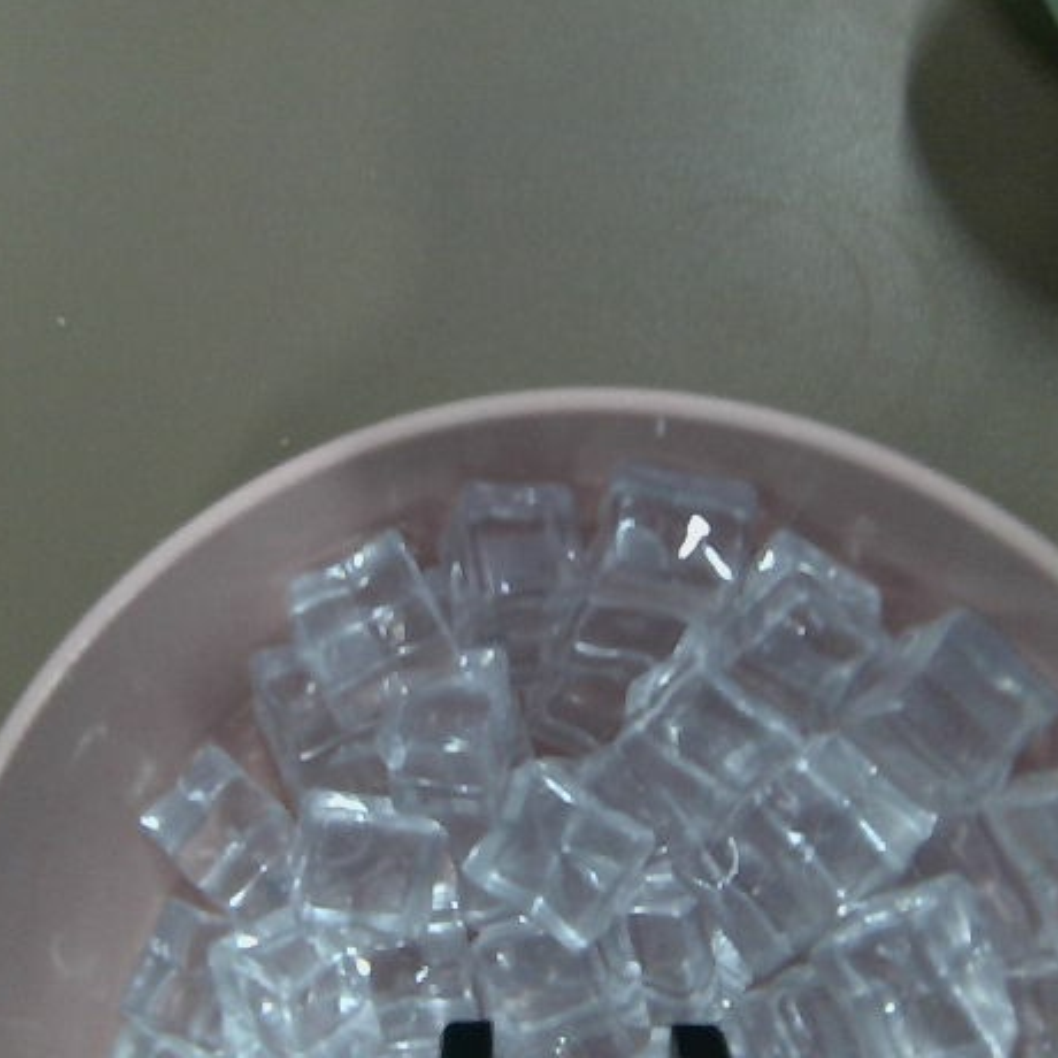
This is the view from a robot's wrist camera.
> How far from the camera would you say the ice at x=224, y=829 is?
7.6 inches
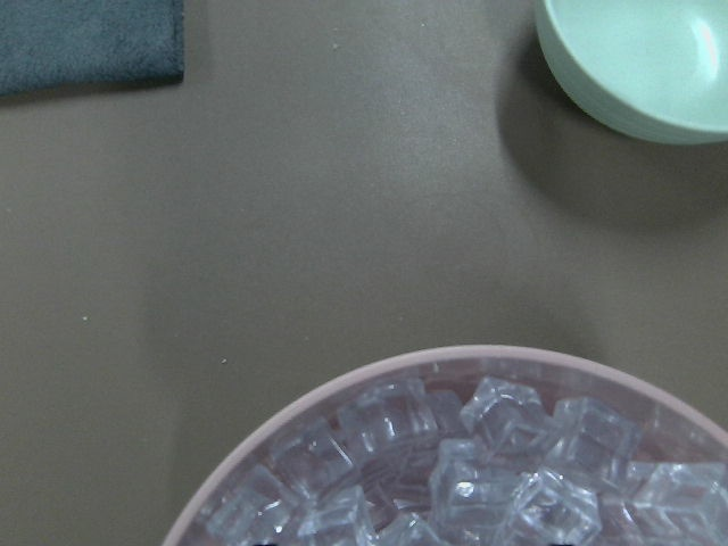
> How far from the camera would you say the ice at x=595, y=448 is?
6.6 inches
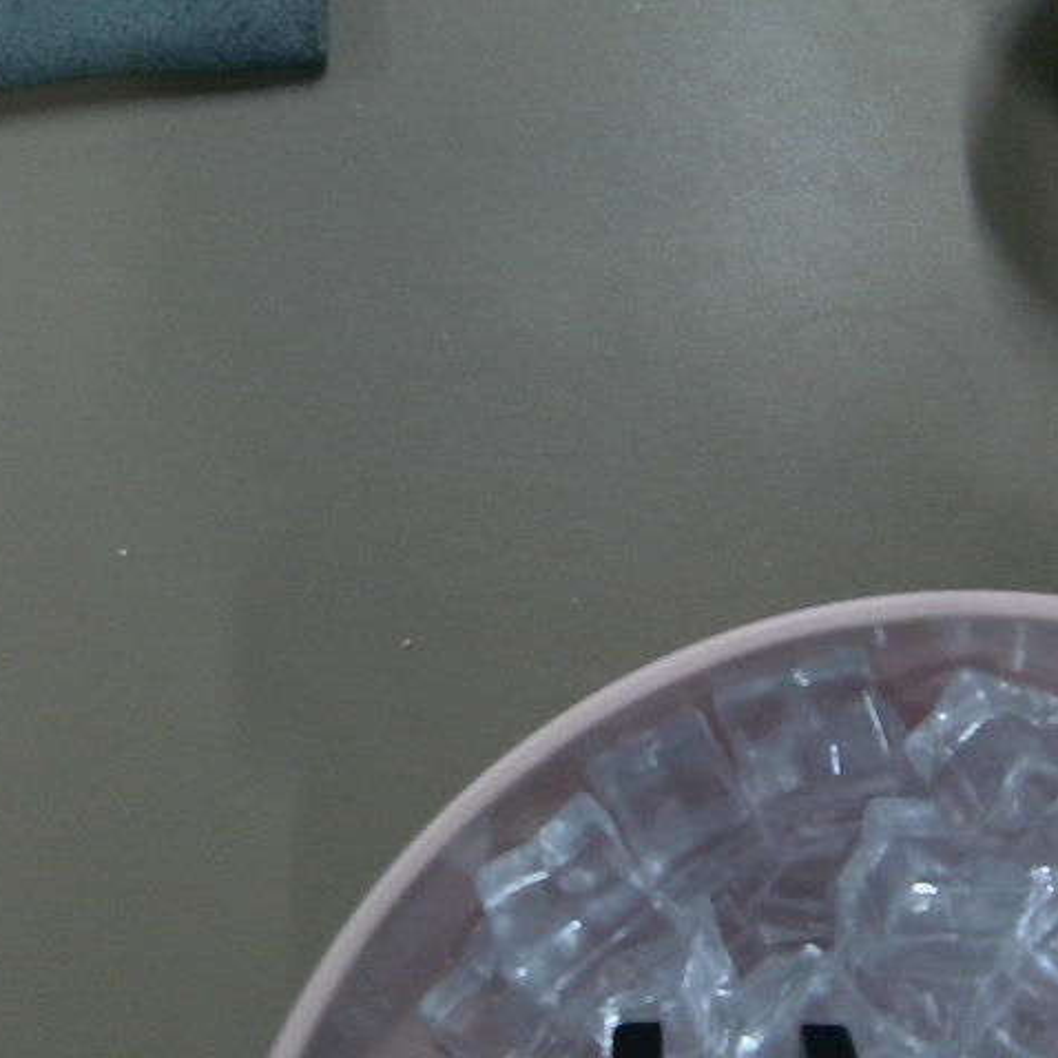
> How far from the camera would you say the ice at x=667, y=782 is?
7.8 inches
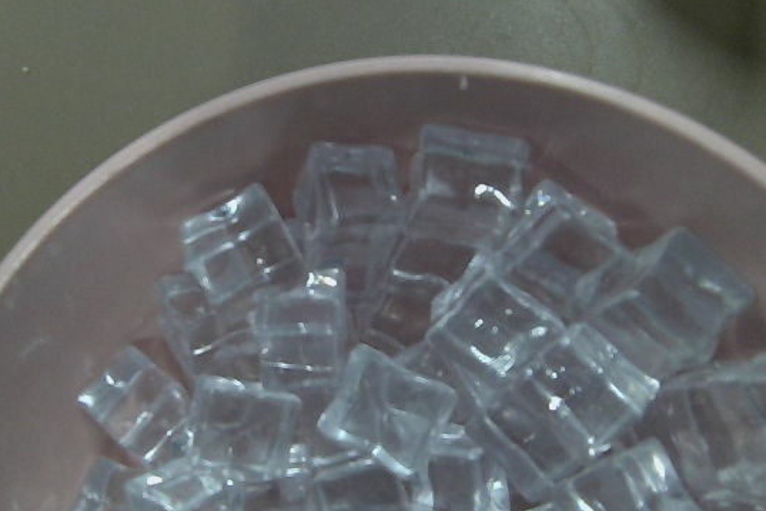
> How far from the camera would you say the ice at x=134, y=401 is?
6.4 inches
